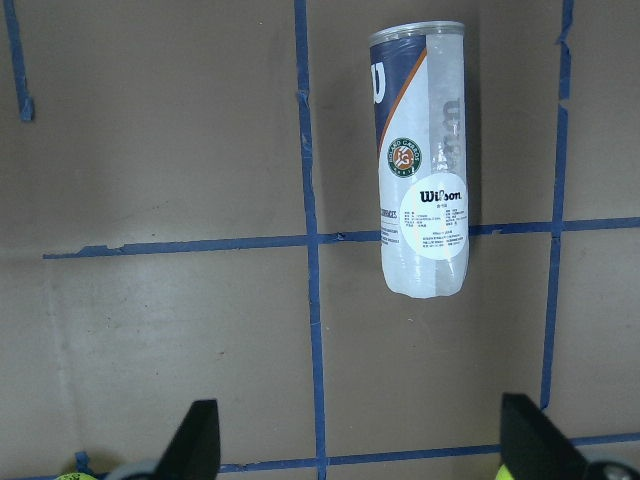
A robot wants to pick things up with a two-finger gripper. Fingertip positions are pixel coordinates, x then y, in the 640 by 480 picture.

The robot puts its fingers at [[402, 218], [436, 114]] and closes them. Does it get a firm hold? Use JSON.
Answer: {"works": false, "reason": "too_narrow"}

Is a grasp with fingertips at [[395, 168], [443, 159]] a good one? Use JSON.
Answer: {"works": false, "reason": "too_narrow"}

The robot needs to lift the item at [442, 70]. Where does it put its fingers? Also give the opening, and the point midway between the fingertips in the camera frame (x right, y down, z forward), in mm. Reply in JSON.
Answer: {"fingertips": [[366, 172], [472, 162]], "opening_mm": 90, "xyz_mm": [78, -58, 388]}

